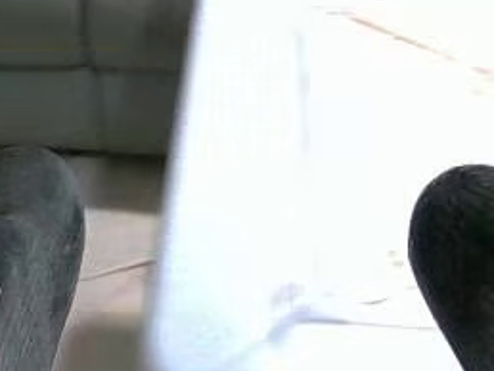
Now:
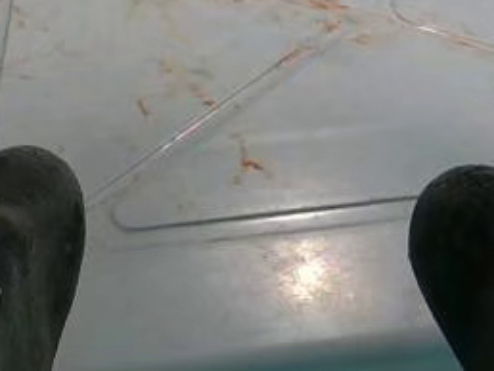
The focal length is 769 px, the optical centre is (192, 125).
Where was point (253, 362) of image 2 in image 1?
out of view
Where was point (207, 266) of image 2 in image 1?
out of view
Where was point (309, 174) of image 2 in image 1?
out of view
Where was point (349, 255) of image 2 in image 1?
out of view
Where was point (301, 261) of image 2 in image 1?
out of view
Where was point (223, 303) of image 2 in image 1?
out of view
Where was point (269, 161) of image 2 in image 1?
out of view
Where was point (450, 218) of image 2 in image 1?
on the gripper
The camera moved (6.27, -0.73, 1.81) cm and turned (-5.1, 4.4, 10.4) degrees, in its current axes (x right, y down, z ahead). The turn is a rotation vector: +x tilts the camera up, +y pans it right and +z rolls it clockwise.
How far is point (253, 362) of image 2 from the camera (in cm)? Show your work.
Match in image 1: out of view, so can't triangulate
Estimated depth ~ 13.6 cm
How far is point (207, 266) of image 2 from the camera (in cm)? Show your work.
Match in image 1: out of view, so can't triangulate
Estimated depth ~ 15.1 cm
